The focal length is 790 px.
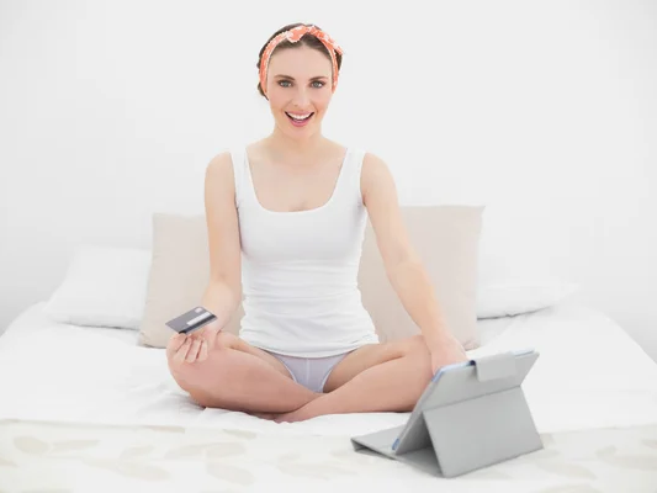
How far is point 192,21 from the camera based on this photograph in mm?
2787

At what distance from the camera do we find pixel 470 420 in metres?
1.32

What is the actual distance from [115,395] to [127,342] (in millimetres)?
573

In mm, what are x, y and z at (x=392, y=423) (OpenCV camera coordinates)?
(126, 346, 1552)

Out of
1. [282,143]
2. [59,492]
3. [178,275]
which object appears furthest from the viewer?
[178,275]

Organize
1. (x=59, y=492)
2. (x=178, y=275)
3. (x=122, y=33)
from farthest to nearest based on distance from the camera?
(x=122, y=33), (x=178, y=275), (x=59, y=492)

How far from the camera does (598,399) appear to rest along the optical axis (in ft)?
5.57

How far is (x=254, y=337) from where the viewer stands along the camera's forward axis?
1.81 meters

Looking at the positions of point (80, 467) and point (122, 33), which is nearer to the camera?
point (80, 467)

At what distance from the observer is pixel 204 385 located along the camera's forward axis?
62.7 inches

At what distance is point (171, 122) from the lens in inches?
110

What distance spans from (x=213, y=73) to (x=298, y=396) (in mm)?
1509

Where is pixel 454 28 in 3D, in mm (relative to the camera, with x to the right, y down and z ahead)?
(447, -774, 2819)

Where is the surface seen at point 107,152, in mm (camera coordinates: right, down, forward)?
(-782, -334, 2806)

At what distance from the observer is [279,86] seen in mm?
1841

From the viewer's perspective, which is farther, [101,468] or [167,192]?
[167,192]

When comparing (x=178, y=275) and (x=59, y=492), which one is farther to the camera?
(x=178, y=275)

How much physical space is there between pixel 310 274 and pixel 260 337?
0.18 meters

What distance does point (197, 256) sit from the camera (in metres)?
2.34

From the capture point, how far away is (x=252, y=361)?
5.23 feet

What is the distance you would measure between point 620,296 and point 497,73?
92cm

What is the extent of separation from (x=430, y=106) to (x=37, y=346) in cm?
156

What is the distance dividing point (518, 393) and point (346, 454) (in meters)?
0.34
